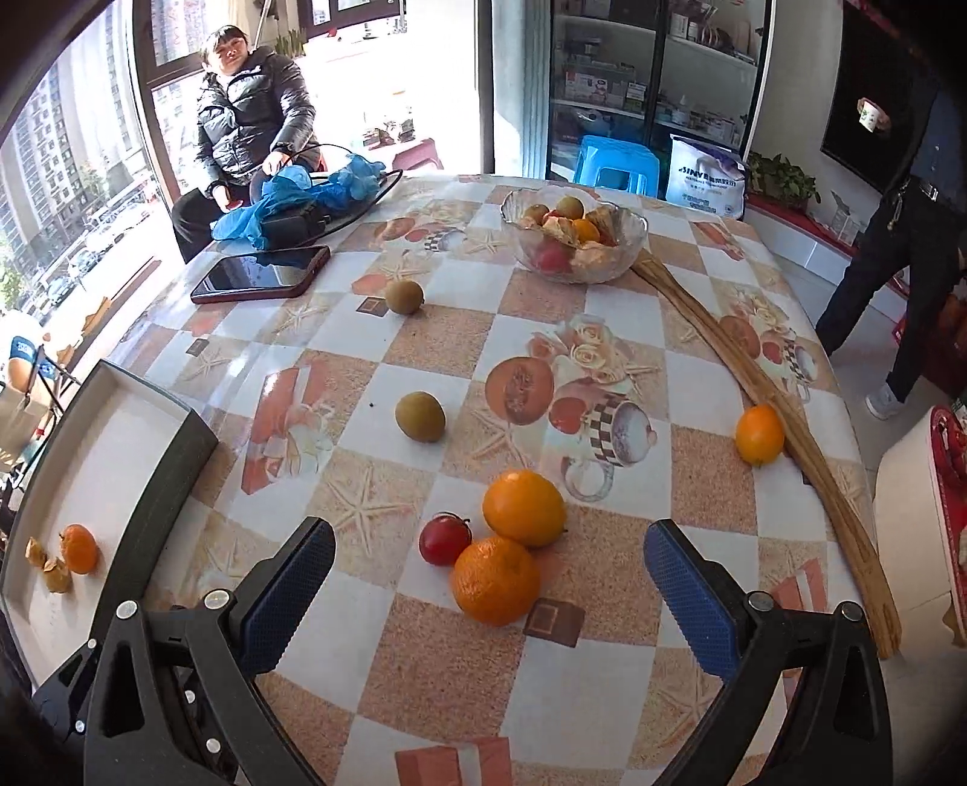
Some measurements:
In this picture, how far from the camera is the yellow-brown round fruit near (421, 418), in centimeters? I'd estimate 19.3 centimeters.
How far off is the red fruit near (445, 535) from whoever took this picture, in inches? Around 6.1 inches.
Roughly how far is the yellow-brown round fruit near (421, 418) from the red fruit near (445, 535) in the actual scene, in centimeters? ~6.5 centimeters
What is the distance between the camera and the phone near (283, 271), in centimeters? The camera is 30.3 centimeters from the phone near (283, 271).
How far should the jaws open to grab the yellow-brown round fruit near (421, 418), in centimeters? Best guess: 2.7 centimeters.
